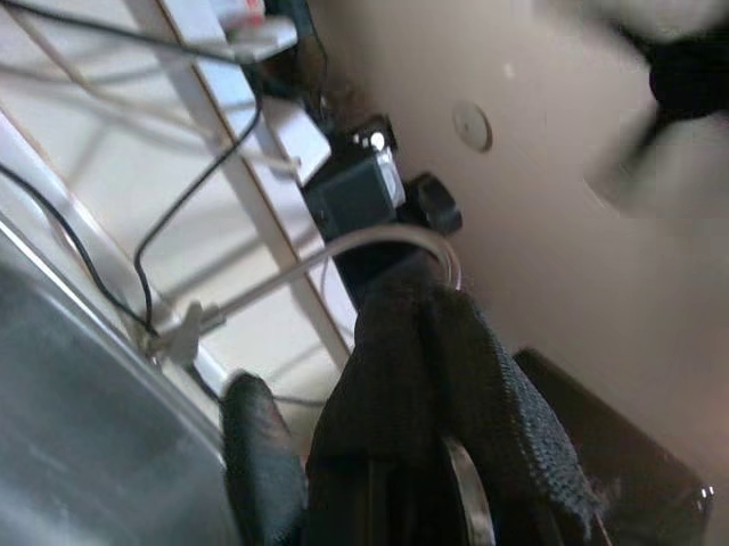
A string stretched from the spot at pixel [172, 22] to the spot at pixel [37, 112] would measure 145 millimetres.
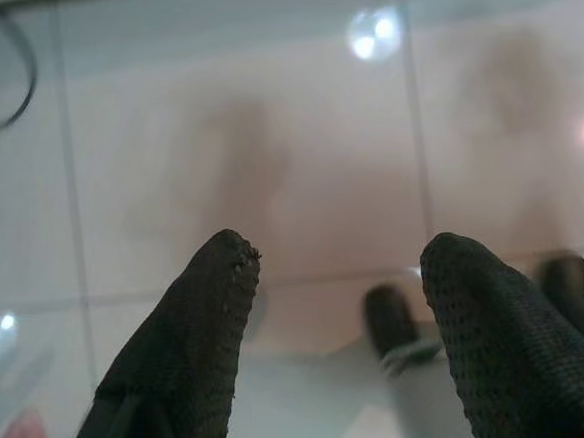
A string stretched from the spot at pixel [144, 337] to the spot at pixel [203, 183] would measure 717 millimetres.
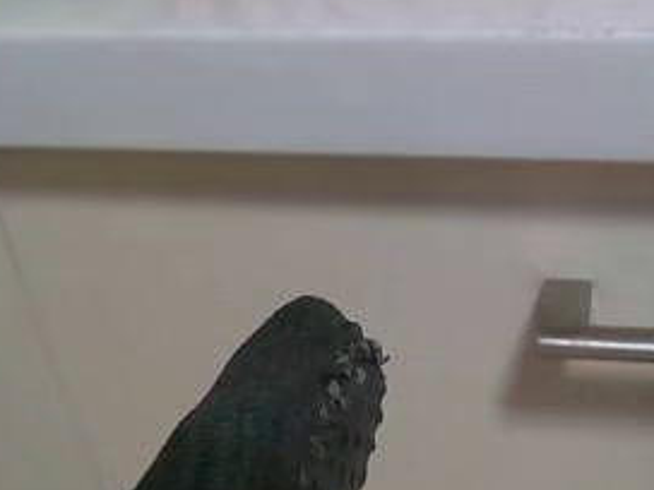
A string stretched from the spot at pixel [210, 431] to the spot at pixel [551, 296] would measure 227 millimetres.
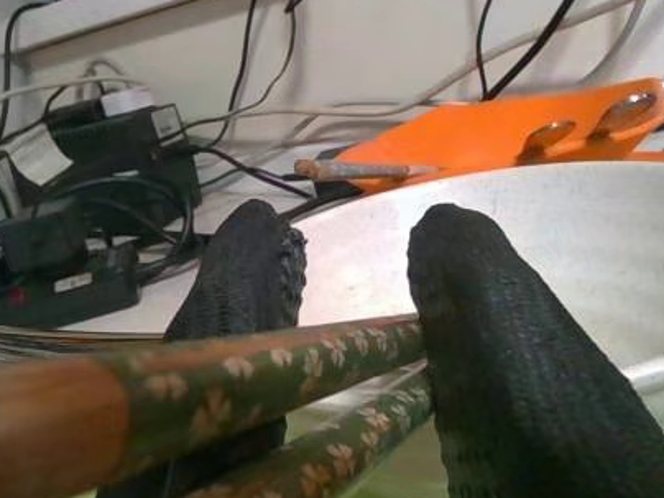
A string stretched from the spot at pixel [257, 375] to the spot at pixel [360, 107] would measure 582 millimetres.
